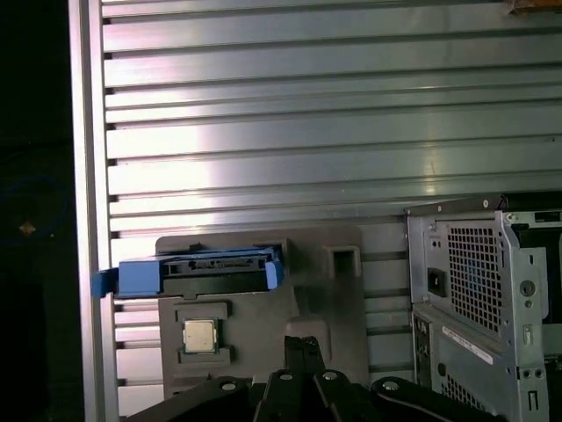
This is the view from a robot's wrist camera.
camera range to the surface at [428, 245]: 348 mm
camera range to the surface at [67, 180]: 1194 mm
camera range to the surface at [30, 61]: 1218 mm
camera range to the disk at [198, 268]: 221 mm
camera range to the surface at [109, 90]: 384 mm
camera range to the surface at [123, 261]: 220 mm
